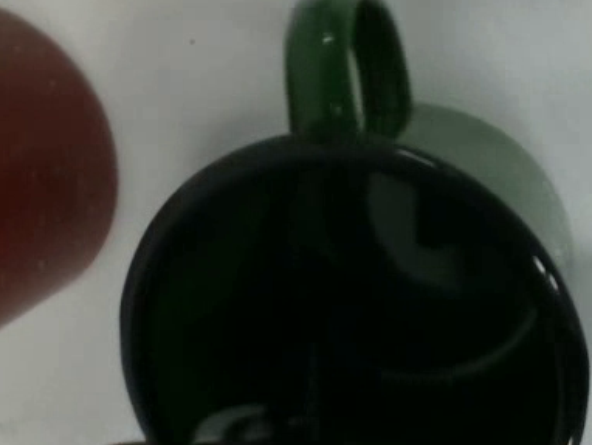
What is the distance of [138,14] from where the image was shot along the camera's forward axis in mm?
242

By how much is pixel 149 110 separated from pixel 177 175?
0.02 metres

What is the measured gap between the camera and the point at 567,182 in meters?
0.22

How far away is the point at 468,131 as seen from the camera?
0.22 metres

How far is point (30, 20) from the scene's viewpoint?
25.1cm

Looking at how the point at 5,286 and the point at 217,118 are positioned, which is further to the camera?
the point at 217,118

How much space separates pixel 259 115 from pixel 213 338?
63mm

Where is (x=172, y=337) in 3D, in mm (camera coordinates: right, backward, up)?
(-26, -200, -24)

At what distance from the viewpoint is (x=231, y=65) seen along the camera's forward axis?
9.40 inches

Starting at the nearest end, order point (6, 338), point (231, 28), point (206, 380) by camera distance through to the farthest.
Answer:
point (206, 380), point (231, 28), point (6, 338)

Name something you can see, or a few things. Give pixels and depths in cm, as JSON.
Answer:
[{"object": "green mug", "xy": [358, 321], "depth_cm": 23.0}]

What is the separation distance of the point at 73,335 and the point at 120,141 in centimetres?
6.2

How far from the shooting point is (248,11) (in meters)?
0.23

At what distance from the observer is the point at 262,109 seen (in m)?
0.24

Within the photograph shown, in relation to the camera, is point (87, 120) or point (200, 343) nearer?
point (200, 343)

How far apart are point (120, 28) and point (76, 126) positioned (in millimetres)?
28

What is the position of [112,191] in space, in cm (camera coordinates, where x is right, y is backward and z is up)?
(-4.9, -25.5, 0.8)

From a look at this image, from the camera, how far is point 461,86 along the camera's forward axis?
22.3 cm
